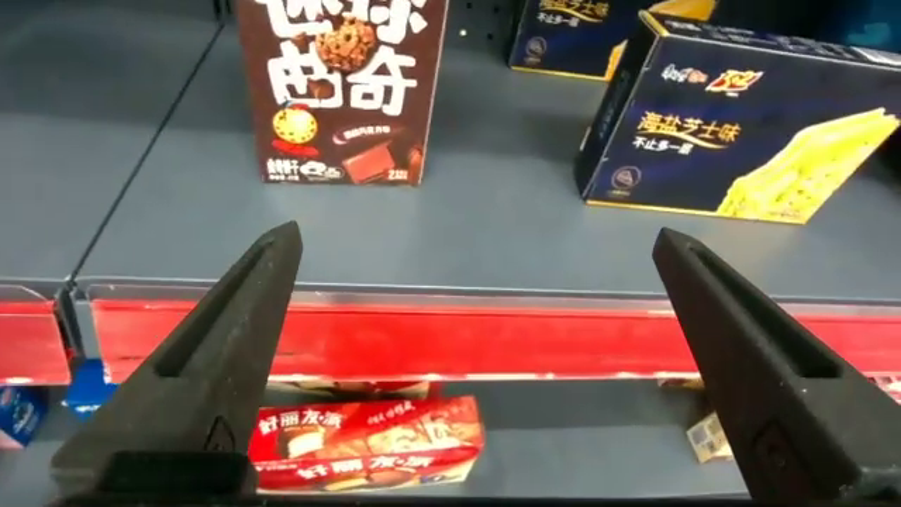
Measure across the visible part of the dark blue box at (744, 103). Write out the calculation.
Physical size ≈ 11.5 cm
Opposite edges: (729, 216), (754, 32)
Apparent size = √((754 - 729)² + (216 - 32)²) = 186 px
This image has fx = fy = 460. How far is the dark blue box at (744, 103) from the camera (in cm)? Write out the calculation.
Depth = focal length · physical size / apparent size = 460 · 11.5 / 186 = 28.4 cm
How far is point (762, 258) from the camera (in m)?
0.284
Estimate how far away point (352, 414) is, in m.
0.488
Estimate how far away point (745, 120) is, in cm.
25.7
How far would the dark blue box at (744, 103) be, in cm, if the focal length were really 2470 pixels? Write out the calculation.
Depth = focal length · physical size / apparent size = 2470 · 11.5 / 186 = 152.7 cm
